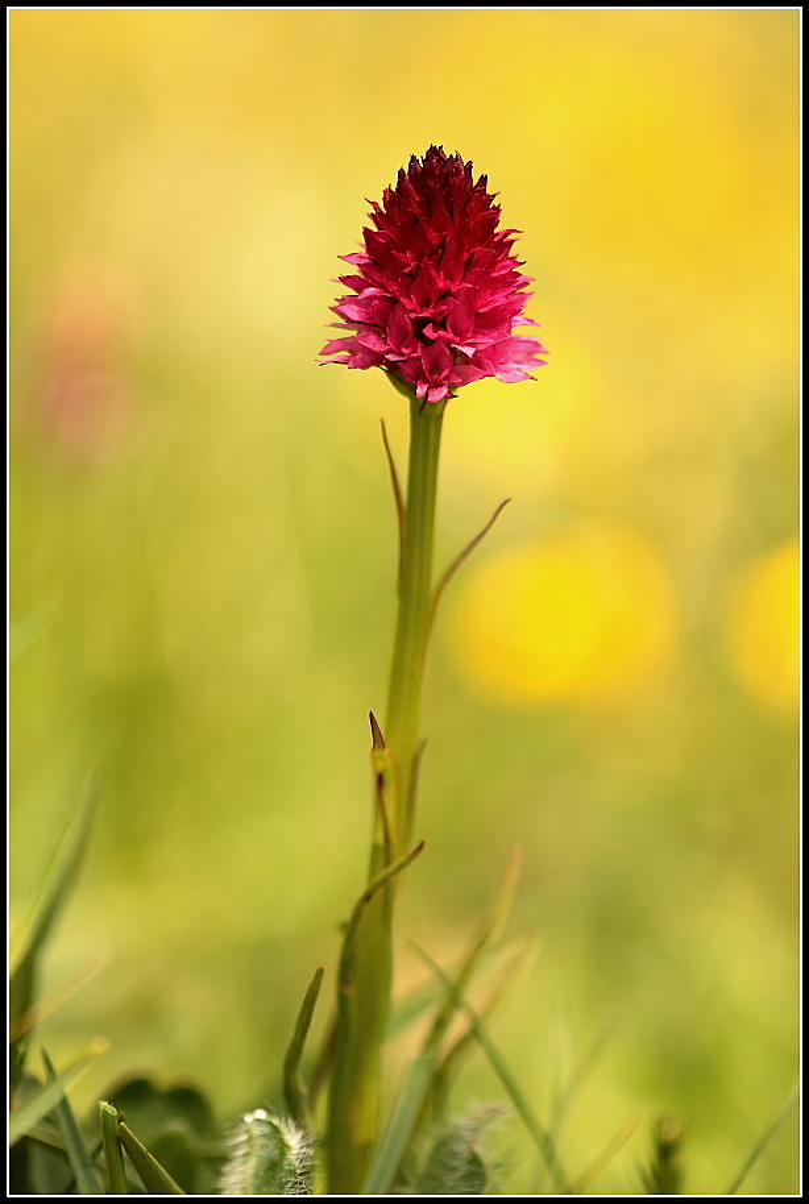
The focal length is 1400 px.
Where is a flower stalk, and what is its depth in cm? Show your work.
Position in the image: (423, 352)
Opposite edges: (352, 1190), (447, 154)
Span in the image = √((447 − 352)² + (1190 − 154)²) = 1040 px
Actual span ≈ 9.4 cm
Depth = focal length × actual span ÷ span in the image = 1400 × 9.4 ÷ 1040 = 12.7 cm
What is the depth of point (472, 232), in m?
0.124
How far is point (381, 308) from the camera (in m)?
0.125
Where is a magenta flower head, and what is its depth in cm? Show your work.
Position in the image: (436, 286)
Opposite edges: (434, 146), (439, 399)
Span in the image = √((439 − 434)² + (399 − 146)²) = 253 px
Actual span ≈ 2.2 cm
Depth = focal length × actual span ÷ span in the image = 1400 × 2.2 ÷ 253 = 12.2 cm
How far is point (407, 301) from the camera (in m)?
0.123
